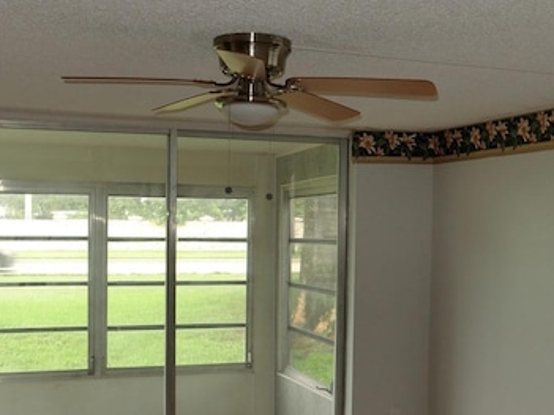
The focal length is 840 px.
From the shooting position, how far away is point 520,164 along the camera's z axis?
4610 millimetres

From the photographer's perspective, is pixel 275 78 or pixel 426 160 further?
pixel 426 160

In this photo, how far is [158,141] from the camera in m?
5.08

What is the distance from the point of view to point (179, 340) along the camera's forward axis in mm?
5111

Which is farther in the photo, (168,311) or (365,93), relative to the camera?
(168,311)

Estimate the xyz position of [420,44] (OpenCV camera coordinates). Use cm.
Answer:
(49, -55, 288)

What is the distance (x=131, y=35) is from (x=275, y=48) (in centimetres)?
48

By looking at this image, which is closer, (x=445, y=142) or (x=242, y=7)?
(x=242, y=7)

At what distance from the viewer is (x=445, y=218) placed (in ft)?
17.5

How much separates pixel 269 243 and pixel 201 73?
6.62 feet

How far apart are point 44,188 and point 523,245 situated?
271 centimetres

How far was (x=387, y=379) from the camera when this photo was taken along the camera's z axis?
539cm

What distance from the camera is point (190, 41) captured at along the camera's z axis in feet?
9.50

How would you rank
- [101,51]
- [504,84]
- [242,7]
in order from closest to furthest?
[242,7] → [101,51] → [504,84]

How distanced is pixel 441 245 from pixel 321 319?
2.98 ft

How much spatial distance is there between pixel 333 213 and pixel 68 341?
1827 mm

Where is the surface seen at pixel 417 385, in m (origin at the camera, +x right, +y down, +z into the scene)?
(0.93, 1.18, 5.46)

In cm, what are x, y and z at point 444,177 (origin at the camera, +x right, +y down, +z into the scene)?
(107, -19, 538)

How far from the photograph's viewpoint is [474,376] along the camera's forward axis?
4995 mm

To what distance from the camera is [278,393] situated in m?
5.27

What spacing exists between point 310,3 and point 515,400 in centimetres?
302

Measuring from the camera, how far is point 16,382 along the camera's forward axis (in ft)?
15.8

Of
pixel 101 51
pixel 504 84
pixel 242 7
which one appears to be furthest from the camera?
pixel 504 84
